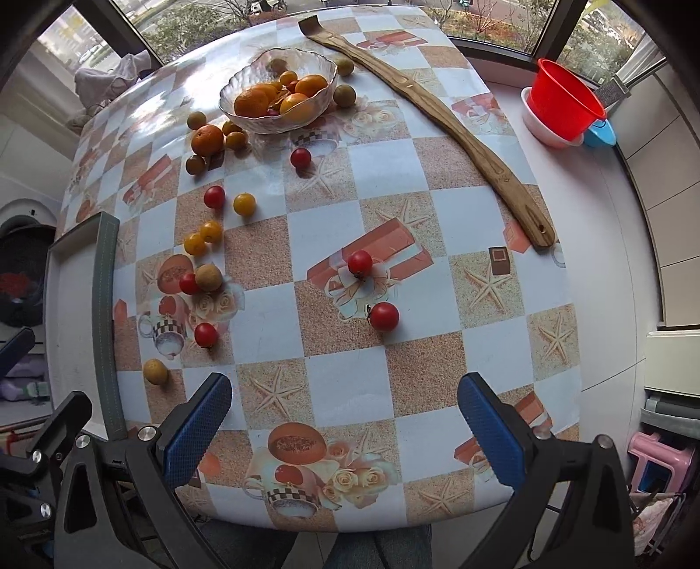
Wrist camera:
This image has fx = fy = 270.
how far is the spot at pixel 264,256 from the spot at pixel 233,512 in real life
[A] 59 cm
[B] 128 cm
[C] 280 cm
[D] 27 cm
D
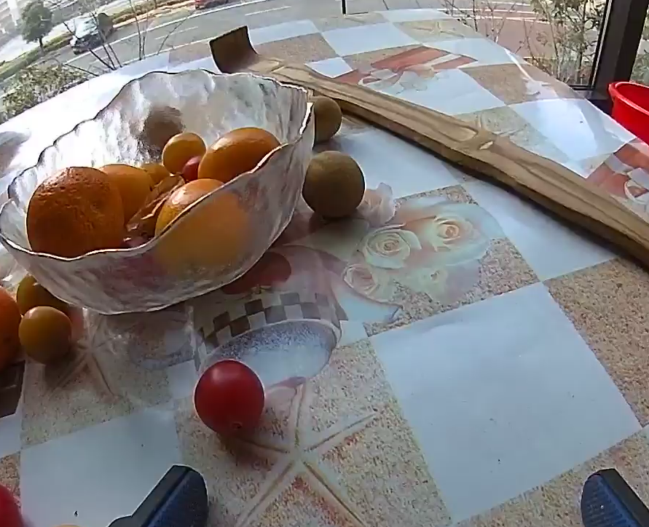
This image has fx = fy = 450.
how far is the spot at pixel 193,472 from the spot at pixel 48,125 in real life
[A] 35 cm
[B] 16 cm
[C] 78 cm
A
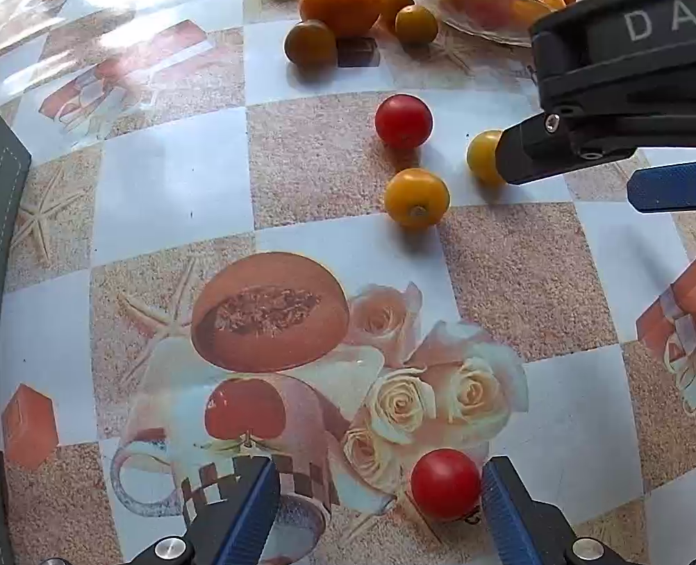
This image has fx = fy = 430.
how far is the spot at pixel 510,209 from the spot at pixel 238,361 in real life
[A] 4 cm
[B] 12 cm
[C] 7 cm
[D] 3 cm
B
